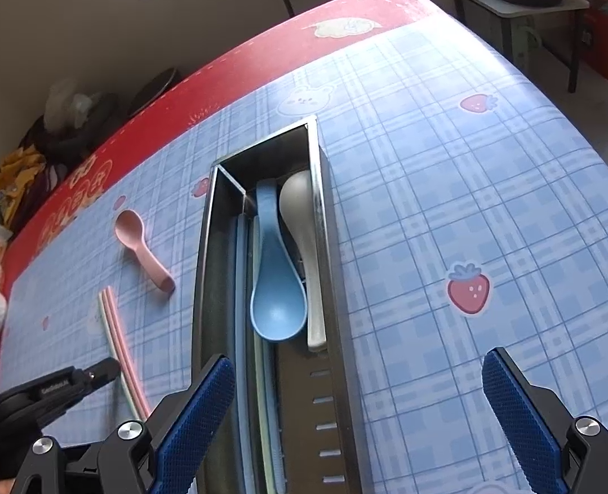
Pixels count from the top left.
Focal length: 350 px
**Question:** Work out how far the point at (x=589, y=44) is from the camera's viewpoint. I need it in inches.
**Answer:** 36.5

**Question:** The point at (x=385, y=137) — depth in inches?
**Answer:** 10.4

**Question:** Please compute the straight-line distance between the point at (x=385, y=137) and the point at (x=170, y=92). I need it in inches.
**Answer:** 19.0

